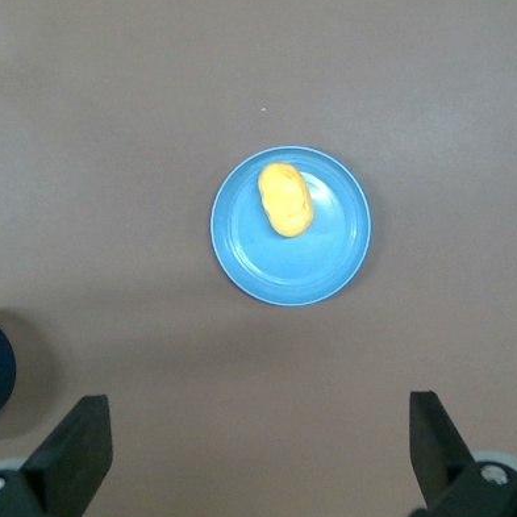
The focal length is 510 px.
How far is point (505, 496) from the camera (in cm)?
9.7
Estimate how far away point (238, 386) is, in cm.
66.3
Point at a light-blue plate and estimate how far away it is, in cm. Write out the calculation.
Location: (300, 270)
Opposite edges: (211, 226), (370, 226)
Size in pixels = 370 - 211 = 159 px
Physical size ~ 19.7 cm
Distance from the camera = focal length * physical size / size in pixels = 510 * 19.7 / 159 = 63.2 cm
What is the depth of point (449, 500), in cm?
9.7
